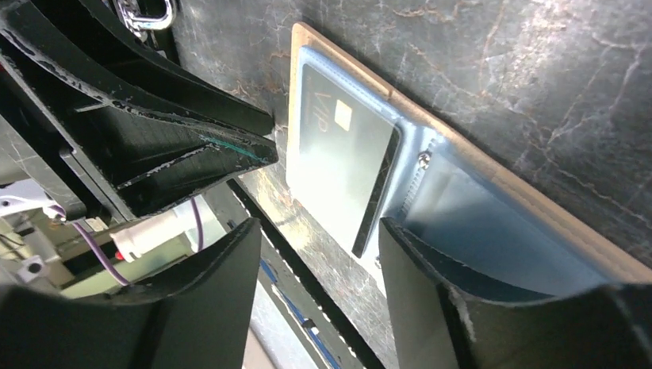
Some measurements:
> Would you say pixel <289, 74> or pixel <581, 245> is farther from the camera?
My answer is pixel <289, 74>.
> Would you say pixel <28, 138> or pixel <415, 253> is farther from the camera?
My answer is pixel <28, 138>.
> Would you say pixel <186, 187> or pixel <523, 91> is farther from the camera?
My answer is pixel <186, 187>.
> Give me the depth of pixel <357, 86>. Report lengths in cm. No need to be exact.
12 cm or so.
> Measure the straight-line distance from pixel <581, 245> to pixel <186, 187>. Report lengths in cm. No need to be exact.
About 17 cm apart.
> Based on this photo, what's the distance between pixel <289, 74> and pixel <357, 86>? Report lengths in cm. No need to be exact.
The distance is about 6 cm.
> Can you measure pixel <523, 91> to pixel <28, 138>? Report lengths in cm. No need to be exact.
I'd say 18 cm.
